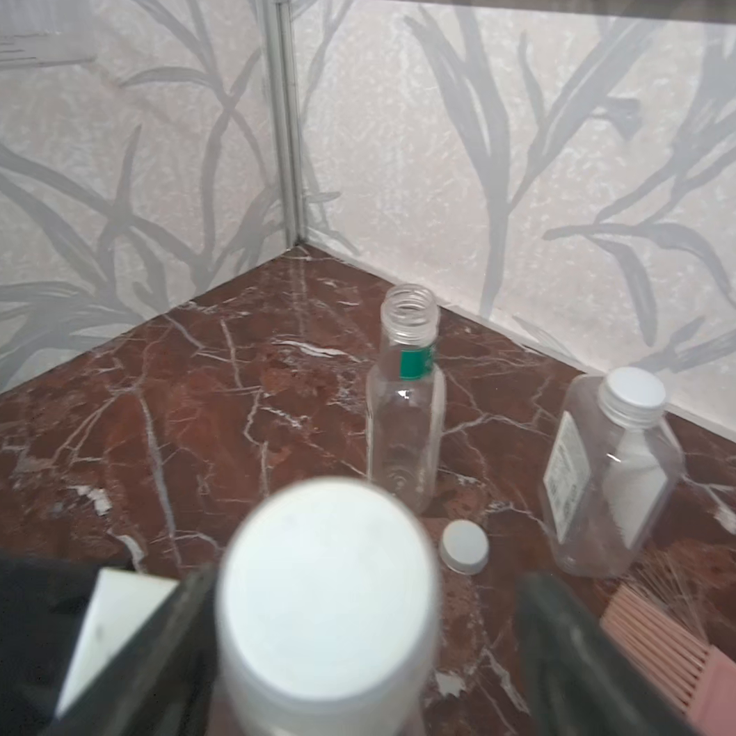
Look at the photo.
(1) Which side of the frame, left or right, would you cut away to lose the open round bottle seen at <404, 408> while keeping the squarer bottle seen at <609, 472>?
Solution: Left.
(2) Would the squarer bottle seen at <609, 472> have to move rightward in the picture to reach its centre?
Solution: No.
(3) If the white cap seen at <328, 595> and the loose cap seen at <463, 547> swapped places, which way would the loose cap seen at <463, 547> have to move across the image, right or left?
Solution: Left.
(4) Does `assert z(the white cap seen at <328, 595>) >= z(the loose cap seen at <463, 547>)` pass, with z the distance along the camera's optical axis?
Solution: No.
